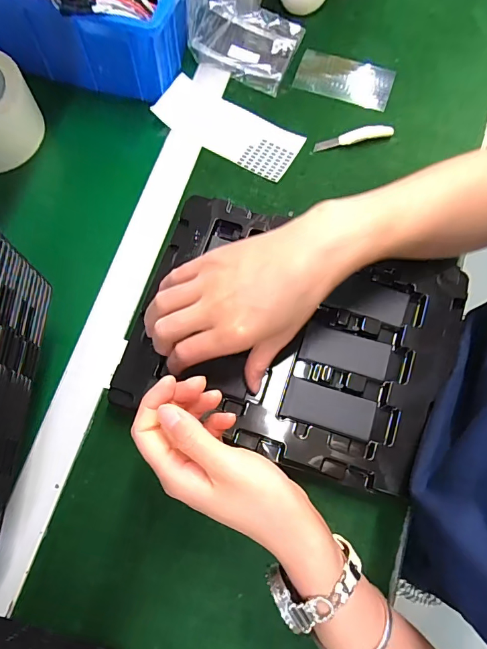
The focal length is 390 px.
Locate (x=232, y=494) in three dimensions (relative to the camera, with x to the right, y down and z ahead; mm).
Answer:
(-7, 101, 214)

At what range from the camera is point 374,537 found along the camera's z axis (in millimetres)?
315

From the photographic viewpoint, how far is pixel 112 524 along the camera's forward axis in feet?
1.028

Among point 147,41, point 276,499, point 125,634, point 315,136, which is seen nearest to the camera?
point 276,499

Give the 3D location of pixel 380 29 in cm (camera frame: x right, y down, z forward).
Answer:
(15.8, -33.4, 53.4)

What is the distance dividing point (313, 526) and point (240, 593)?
0.132 m

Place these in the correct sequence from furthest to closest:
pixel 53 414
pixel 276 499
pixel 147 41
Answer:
1. pixel 147 41
2. pixel 53 414
3. pixel 276 499

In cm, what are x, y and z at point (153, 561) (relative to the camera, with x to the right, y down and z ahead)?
(-7.9, 20.7, 30.4)

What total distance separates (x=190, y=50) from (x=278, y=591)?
1.795ft

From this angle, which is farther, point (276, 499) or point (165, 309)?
point (165, 309)

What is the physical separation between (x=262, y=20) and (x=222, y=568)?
0.598 m

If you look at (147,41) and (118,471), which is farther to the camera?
(147,41)

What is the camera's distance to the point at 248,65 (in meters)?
0.505

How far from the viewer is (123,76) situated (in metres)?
0.470

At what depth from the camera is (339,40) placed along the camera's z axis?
1.759 ft

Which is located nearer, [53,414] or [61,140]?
[53,414]

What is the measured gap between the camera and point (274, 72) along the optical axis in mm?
505

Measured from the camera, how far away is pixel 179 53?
1.607 ft

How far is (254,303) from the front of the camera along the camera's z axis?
28.6 centimetres

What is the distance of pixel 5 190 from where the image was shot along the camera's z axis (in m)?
0.467

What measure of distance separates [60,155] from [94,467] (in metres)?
0.355

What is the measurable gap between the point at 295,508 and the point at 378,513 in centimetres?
14.7

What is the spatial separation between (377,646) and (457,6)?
0.679 m
